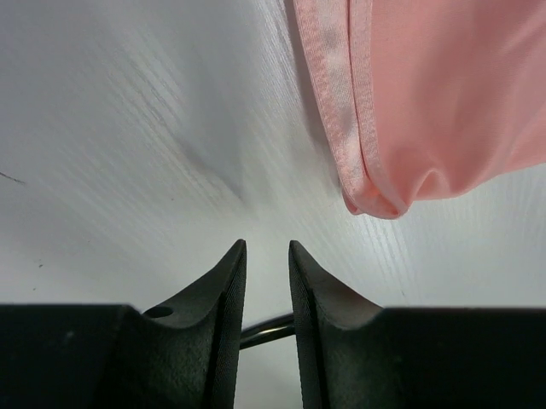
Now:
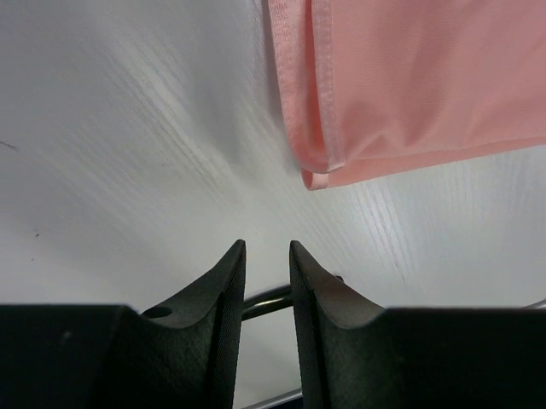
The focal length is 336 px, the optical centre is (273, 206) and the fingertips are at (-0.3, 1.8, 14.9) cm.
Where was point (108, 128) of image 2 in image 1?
[117, 163]
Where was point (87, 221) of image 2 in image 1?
[92, 253]
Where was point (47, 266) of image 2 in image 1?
[49, 295]
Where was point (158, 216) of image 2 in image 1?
[165, 247]
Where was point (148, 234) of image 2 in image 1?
[154, 265]
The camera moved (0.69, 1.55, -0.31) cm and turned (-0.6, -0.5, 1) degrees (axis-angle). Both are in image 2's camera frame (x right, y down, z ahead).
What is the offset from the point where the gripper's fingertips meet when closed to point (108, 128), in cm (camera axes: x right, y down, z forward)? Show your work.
Match in image 1: (117, 163)
Lens distortion: small
Corrected for the turn = (117, 163) rotated by (0.6, 0.5, -1) degrees = (120, 162)
Parallax in y = 162 - 128 = 34 px
Pixels from centre = 162 - 206 = -44 px
Depth = (focal length * move down - pixels from centre * move ahead) / parallax = (336 * 1.55 - (-44) * (-0.31)) / 34 = (520.8 - 13.64) / 34 = 507.16 / 34 = 14.9 cm
Right of the camera = (x - centre x) * depth / focal length = (108 - 273) * 14.9 / 336 = -7.3 cm
Down from the camera = (y - centre y) * depth / focal length = (128 - 206) * 14.9 / 336 = -3.5 cm
From the fingertips = (right, down, depth) - fingertips = (-7.3, -3.5, 14.9) - (-0.3, 1.8, 14.9) = (-7.0, -5.3, 0.0) cm
Between the fingers? no
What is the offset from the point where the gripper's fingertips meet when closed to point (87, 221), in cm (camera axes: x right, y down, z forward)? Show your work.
Match in image 1: (92, 253)
Lens distortion: small
Corrected for the turn = (92, 253) rotated by (0.6, 0.5, -1) degrees = (97, 252)
Parallax in y = 252 - 221 = 31 px
Pixels from centre = 252 - 206 = 46 px
Depth = (focal length * move down - pixels from centre * move ahead) / parallax = (336 * 1.55 - 46 * (-0.31)) / 31 = (520.8 - (-14.26)) / 31 = 535.06 / 31 = 17.3 cm
Right of the camera = (x - centre x) * depth / focal length = (87 - 273) * 17.3 / 336 = -9.6 cm
Down from the camera = (y - centre y) * depth / focal length = (221 - 206) * 17.3 / 336 = 0.8 cm
From the fingertips = (right, down, depth) - fingertips = (-9.6, 0.8, 17.3) - (-0.3, 1.8, 14.9) = (-9.3, -1.0, 2.4) cm
Between the fingers? no
